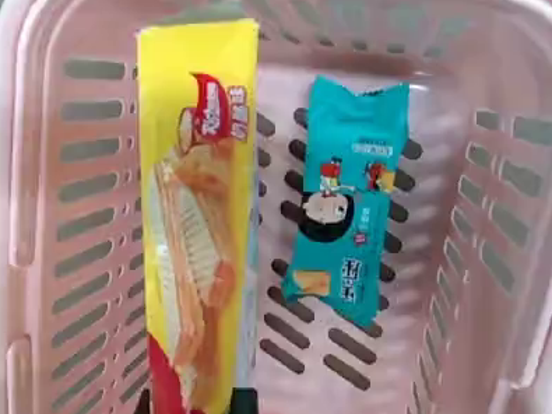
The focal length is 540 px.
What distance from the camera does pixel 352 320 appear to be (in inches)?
13.09

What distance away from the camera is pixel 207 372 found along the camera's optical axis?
12.7 centimetres

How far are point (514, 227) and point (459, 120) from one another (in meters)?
0.114

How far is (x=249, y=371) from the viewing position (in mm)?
241

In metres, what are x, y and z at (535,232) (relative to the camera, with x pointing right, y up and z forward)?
(0.080, -0.008, 0.174)

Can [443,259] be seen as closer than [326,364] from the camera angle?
Yes

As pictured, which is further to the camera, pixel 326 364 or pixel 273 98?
pixel 326 364

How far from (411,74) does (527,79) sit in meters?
0.110

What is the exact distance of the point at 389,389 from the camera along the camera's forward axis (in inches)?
13.19

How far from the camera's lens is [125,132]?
0.252 m

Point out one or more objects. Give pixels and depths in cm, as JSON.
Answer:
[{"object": "pink basket", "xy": [51, 178], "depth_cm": 20.4}]

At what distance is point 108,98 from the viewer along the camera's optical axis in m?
0.232

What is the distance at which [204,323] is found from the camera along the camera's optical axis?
0.127m

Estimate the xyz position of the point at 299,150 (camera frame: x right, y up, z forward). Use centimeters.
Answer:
(1.3, 3.3, 31.7)

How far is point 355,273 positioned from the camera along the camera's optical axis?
0.948ft

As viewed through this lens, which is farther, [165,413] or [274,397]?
[274,397]
